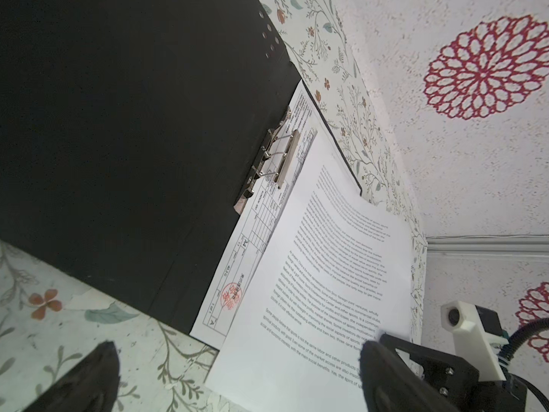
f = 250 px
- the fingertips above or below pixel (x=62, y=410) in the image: above
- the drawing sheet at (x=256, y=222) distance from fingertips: 15.6 centimetres
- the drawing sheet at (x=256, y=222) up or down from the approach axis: down
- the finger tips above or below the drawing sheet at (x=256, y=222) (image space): below
